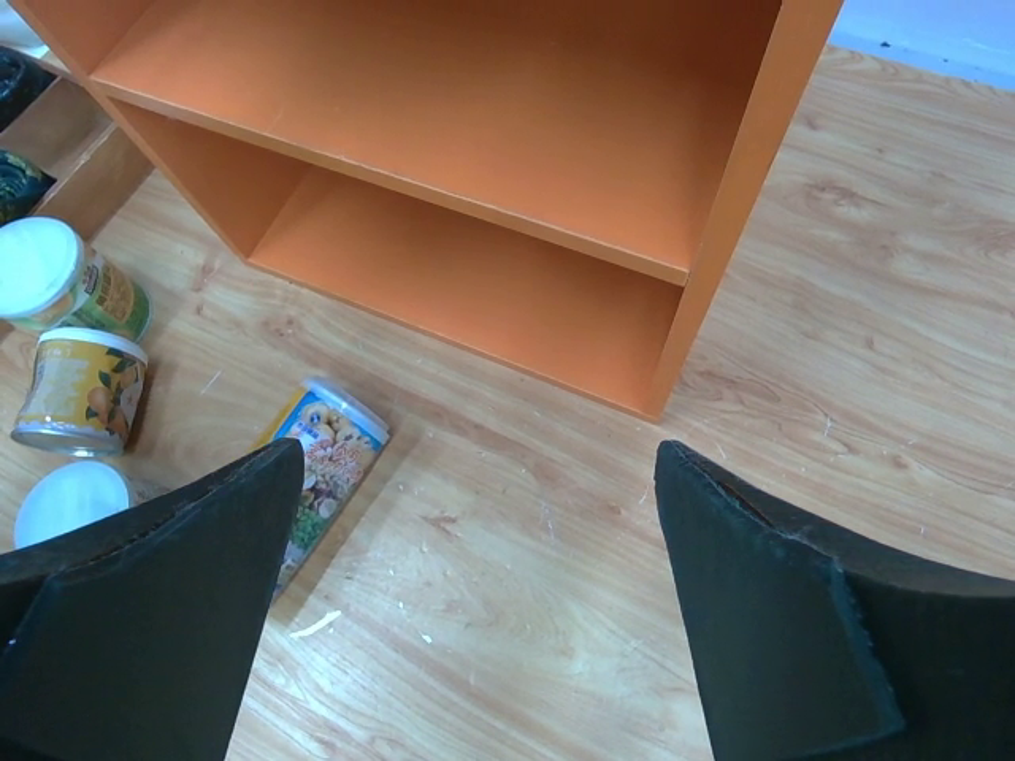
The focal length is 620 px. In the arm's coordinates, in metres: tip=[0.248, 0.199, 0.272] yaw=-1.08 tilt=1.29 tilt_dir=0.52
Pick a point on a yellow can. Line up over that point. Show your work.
Yellow can: at (80, 411)
Spot straight below the gripper: (532, 576)
Error right in the picture ≈ -0.287 m
Error up in the picture ≈ 0.098 m
Picture right, in the arm's axes = (cos(yaw), sin(yaw)) = (cos(-1.08), sin(-1.08)) = (0.471, -0.882)
Picture up, in the arm's axes = (-sin(yaw), cos(yaw)) = (0.882, 0.471)
Move = error right · picture right + error up · picture up = -0.287 · (0.471, -0.882) + 0.098 · (0.882, 0.471) = (-0.049, 0.299) m
New position = tip + move = (0.248, 0.199) + (-0.049, 0.299) = (0.199, 0.498) m
Distance to move = √((-0.049)² + 0.299²) = 0.303 m
Lined up already (within 0.02 m)? 0.303 ≥ 0.02, so no
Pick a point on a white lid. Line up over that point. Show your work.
White lid: at (40, 246)
Spot straight below the gripper: (532, 576)
Error right in the picture ≈ -0.321 m
Error up in the picture ≈ 0.205 m
Picture right, in the arm's axes = (cos(yaw), sin(yaw)) = (cos(-1.08), sin(-1.08)) = (0.471, -0.882)
Picture up, in the arm's axes = (-sin(yaw), cos(yaw)) = (0.882, 0.471)
Move = error right · picture right + error up · picture up = -0.321 · (0.471, -0.882) + 0.205 · (0.882, 0.471) = (0.030, 0.380) m
New position = tip + move = (0.248, 0.199) + (0.030, 0.380) = (0.278, 0.579) m
Distance to move = √(0.030² + 0.380²) = 0.381 m
Lined up already (within 0.02 m)? 0.381 ≥ 0.02, so no
